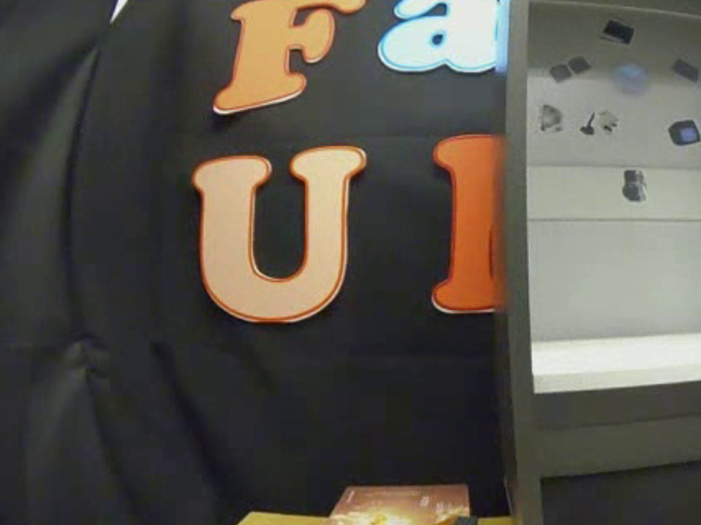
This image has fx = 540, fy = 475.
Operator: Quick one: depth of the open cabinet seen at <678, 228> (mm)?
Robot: approx. 526 millimetres
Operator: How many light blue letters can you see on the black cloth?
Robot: You can see one light blue letter, and it's partly cut off.
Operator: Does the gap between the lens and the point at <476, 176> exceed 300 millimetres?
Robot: yes
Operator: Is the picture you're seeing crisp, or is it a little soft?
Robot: It's a little soft, with fine details looking slightly blurred.
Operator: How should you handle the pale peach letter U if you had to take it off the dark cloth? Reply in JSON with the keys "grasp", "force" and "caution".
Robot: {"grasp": "pinch one of the upright arms by its edges", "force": "light", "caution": "peel it away slowly so that neither the letter nor the cloth is torn"}
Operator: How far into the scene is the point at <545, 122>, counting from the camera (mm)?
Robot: approx. 587 millimetres
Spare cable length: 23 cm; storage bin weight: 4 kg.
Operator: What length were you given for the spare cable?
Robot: The spare cable is 23 cm long.
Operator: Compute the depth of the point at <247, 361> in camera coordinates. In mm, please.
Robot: approx. 858 millimetres
